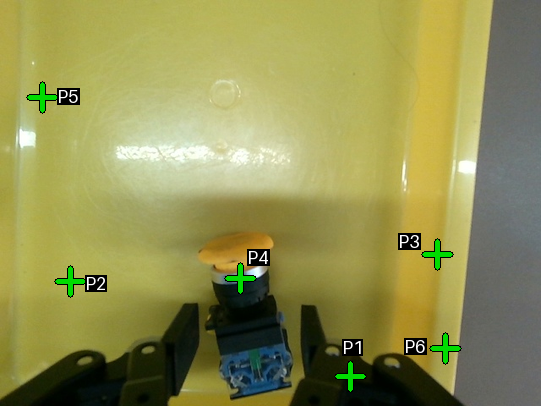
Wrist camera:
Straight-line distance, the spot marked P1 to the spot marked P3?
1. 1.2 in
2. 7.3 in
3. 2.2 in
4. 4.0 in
4
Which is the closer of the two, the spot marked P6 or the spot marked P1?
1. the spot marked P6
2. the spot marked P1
2
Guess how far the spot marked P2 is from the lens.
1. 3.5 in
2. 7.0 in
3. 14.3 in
2
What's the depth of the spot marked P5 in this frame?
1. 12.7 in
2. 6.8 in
2
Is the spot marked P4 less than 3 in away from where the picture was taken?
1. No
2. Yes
1
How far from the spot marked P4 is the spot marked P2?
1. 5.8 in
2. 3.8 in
2
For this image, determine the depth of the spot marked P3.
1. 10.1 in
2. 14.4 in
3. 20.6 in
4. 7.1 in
4
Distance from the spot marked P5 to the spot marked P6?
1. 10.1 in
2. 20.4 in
1
